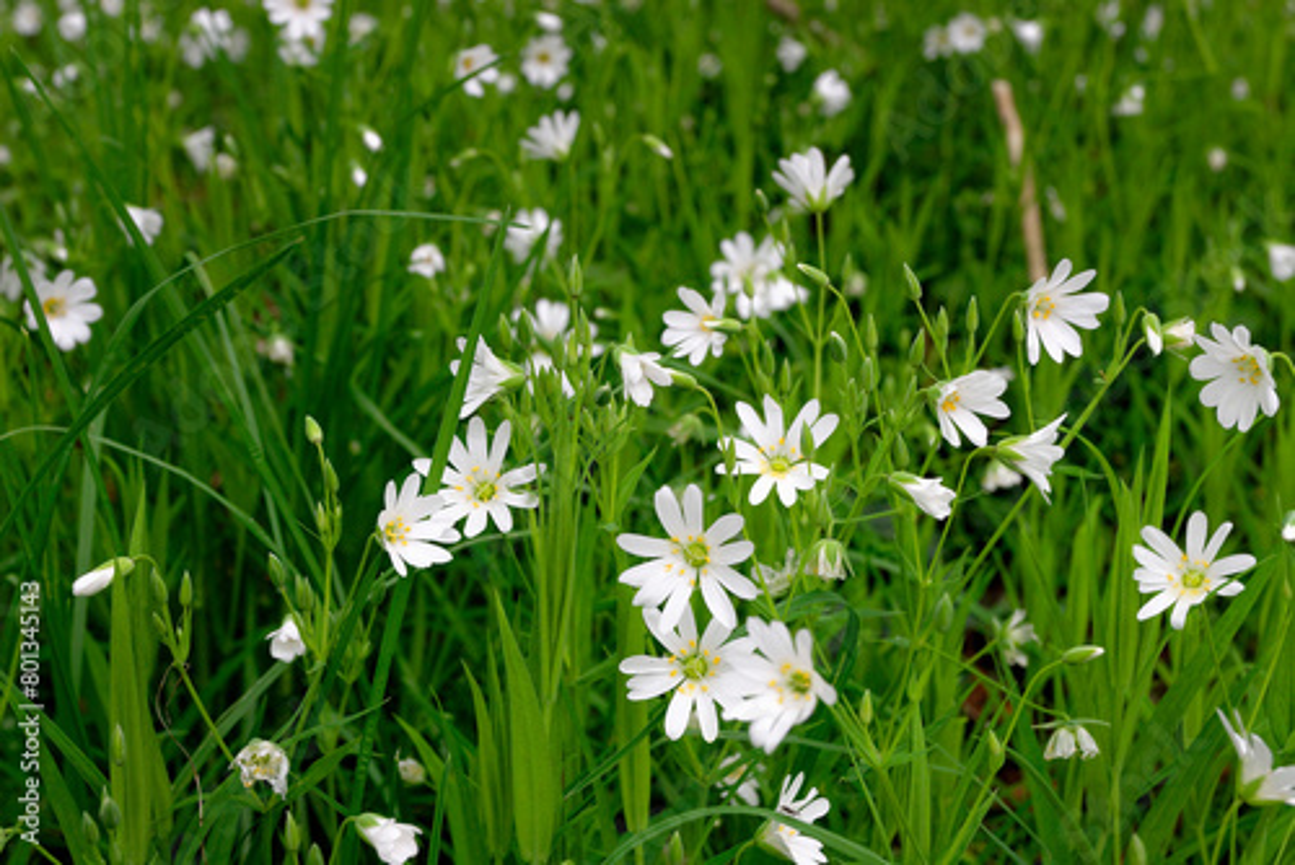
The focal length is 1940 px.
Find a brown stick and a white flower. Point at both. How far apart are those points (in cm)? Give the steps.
Brown stick: at (1026, 182), depth ≈ 60.9 cm
White flower: at (687, 560), depth ≈ 33.1 cm
Gap in the image plane ≈ 15.1 cm
Depth gap = 60.9 − 33.1 = 27.8 cm
Straight-line distance = √(gap in the image plane² + depth gap²) = √(15.1² + 27.8²) = 31.6 cm
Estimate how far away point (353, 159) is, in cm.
51.5
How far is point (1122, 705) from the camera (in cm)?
36.8
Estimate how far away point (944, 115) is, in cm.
66.8
